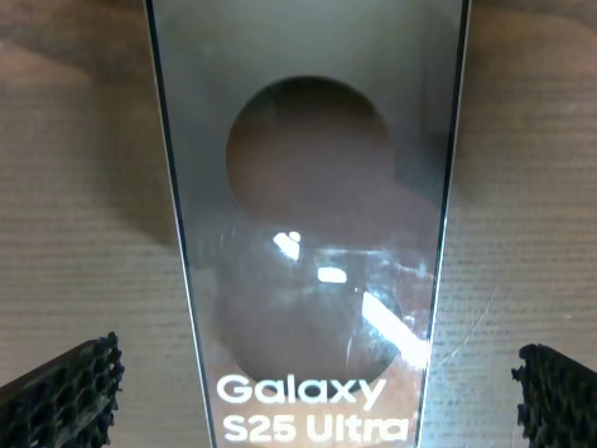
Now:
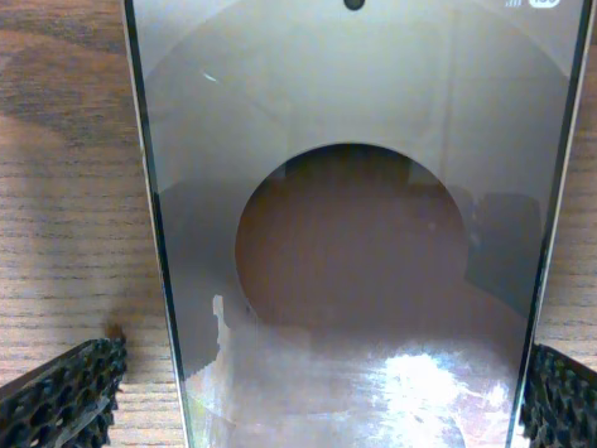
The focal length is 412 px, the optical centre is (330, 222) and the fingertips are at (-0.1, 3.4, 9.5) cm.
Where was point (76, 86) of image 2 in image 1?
[101, 36]
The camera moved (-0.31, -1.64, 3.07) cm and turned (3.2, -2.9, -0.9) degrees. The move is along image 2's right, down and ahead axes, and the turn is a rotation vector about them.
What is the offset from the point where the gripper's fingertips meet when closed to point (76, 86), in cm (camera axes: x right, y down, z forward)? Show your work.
In image 1: (101, 36)
Lens distortion: small
Corrected for the turn = (101, 36) rotated by (-3.2, 2.9, 0.9) degrees = (135, 64)
Parallax in x = 135 - 76 = 59 px
Pixels from centre = 135 - 330 = -195 px
Depth = (focal length × move right - pixels from centre × move ahead) / parallax = (412 × (-0.31) - (-195) × 3.07) / 59 = (-127.72 - (-598.65)) / 59 = 470.93 / 59 = 8.0 cm
Right of the camera = (x - centre x) × depth / focal length = (76 - 330) × 8.0 / 412 = -4.9 cm
Down from the camera = (y - centre y) × depth / focal length = (86 - 222) × 8.0 / 412 = -2.6 cm
From the fingertips = (right, down, depth) - fingertips = (-4.9, -2.6, 8.0) - (-0.1, 3.4, 9.5) = (-4.8, -6.0, -1.5) cm
Between the fingers? no
